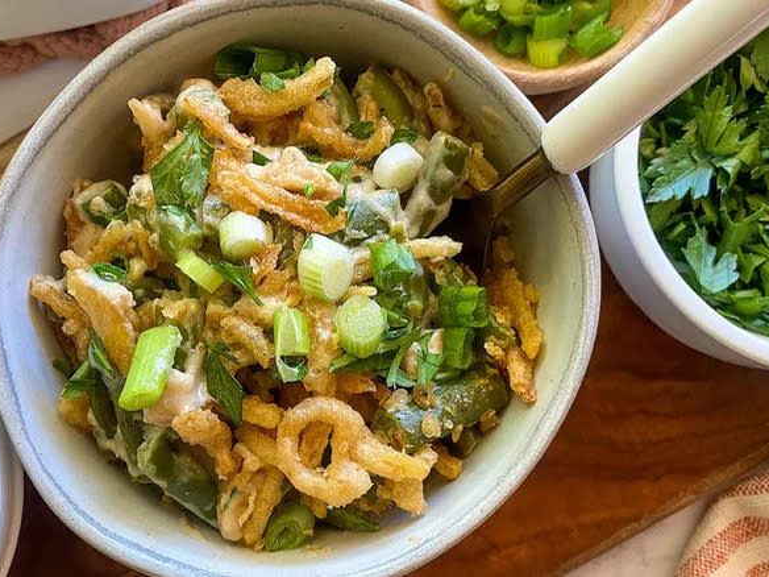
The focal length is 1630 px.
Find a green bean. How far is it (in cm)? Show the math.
Location: (445, 407)
Edges: (375, 431), (503, 382)
Apparent size = sqrt((503 - 375)^2 + (431 - 382)^2) = 137 px
Physical size ≈ 3.2 cm
Depth = focal length * physical size / apparent size = 1630 * 3.2 / 137 = 38.1 cm
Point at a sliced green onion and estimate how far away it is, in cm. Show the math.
Location: (149, 368)
Edges: (131, 410), (169, 324)
Apparent size = sqrt((169 - 131)^2 + (410 - 324)^2) = 94 px
Physical size ≈ 2.1 cm
Depth = focal length * physical size / apparent size = 1630 * 2.1 / 94 = 36.4 cm
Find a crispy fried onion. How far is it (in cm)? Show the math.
Location: (344, 453)
Edges: (278, 432), (420, 480)
Apparent size = sqrt((420 - 278)^2 + (480 - 432)^2) = 150 px
Physical size ≈ 3.4 cm
Depth = focal length * physical size / apparent size = 1630 * 3.4 / 150 = 36.9 cm
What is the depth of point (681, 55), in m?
0.33
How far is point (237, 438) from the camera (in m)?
0.38
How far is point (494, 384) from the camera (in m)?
0.38
